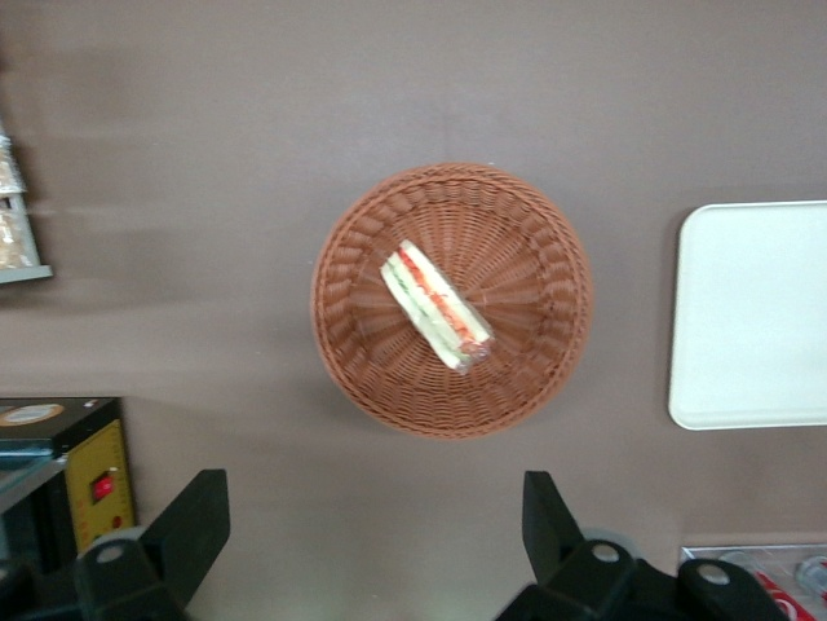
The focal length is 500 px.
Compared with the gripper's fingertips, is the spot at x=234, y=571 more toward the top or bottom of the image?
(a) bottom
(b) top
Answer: a
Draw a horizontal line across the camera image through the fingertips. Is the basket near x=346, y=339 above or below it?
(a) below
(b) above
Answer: b
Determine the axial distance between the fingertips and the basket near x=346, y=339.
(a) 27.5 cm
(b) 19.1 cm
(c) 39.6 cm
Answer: c
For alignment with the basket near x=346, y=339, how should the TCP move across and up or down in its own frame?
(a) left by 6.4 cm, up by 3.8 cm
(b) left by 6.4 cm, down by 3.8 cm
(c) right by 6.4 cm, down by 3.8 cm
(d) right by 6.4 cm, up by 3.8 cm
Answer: b
